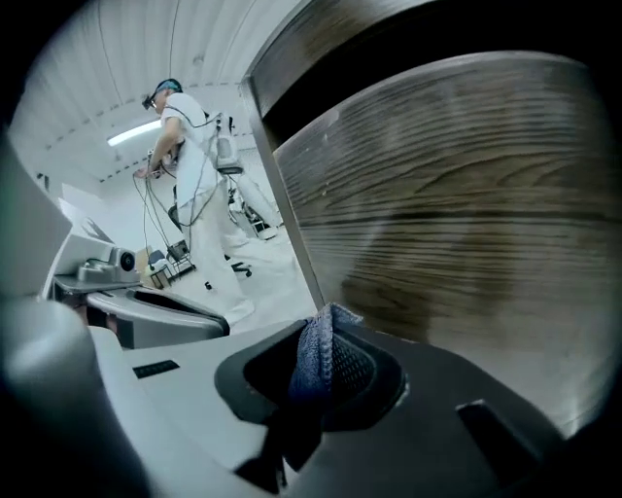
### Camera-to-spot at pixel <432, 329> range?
3.1 inches

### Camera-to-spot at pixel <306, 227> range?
4.5 inches

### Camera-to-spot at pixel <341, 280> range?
4.5 inches

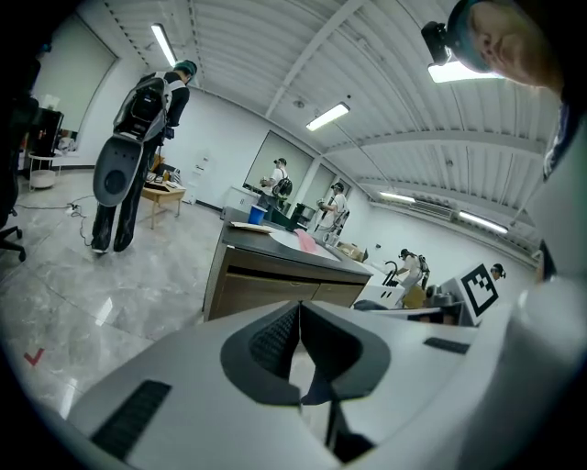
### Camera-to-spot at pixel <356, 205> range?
198.8 inches

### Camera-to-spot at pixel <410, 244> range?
147.9 inches

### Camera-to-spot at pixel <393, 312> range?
5.3 inches

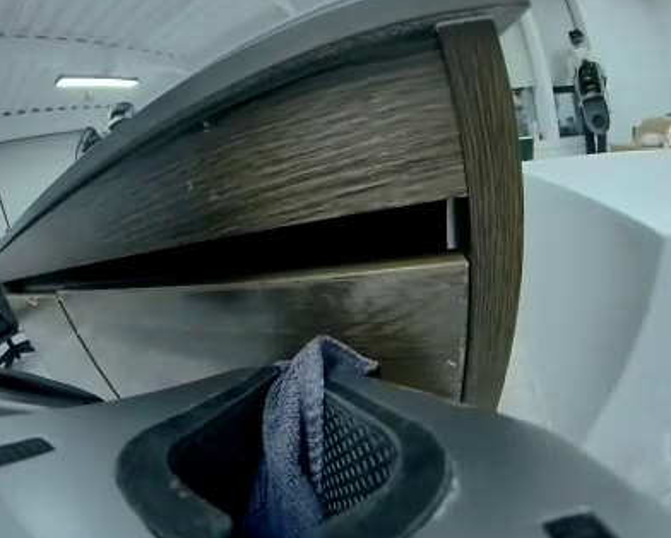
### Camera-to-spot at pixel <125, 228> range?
4.7 inches

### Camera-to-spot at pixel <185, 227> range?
4.3 inches

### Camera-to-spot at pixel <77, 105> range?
96.7 inches

